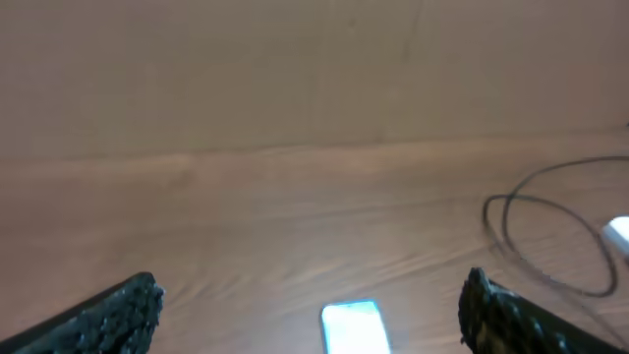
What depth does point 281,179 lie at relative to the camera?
568mm

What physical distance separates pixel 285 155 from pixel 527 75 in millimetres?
494

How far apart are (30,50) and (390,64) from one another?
519 millimetres

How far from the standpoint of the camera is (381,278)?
45.9 cm

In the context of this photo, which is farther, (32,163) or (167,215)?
(32,163)

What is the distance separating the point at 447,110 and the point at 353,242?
34.5cm

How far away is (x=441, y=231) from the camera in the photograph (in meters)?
0.53

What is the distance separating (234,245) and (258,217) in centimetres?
5.9

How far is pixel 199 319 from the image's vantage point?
1.307 ft

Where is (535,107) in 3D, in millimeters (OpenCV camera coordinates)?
(475, -151, 683)

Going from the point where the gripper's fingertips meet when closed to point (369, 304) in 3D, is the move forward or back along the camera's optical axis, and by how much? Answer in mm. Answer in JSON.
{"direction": "forward", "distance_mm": 327}

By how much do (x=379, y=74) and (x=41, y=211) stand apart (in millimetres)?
577

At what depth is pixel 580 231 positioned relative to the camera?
556 mm

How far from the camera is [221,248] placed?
1.528 feet

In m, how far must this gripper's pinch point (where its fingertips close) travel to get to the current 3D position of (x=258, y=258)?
0.38

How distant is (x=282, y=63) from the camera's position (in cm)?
50.1

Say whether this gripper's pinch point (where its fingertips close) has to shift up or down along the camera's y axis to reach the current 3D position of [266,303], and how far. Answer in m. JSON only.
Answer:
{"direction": "down", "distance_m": 0.132}

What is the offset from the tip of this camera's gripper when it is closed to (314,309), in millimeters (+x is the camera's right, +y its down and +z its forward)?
(-1, 140, 325)

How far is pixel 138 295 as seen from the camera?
0.09 m

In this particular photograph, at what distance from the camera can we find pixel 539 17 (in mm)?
528

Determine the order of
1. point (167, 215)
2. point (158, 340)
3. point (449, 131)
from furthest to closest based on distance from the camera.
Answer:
point (449, 131)
point (167, 215)
point (158, 340)

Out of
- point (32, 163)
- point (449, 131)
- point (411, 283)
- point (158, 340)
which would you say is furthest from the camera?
point (449, 131)

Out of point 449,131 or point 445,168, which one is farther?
point 449,131

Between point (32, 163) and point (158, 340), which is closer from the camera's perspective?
point (158, 340)

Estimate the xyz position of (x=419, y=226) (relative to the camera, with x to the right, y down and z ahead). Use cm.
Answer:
(17.2, 8.1, 52.7)

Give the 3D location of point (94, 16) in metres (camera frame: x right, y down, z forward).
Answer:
(-0.282, -0.207, 0.404)

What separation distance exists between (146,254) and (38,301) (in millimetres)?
128
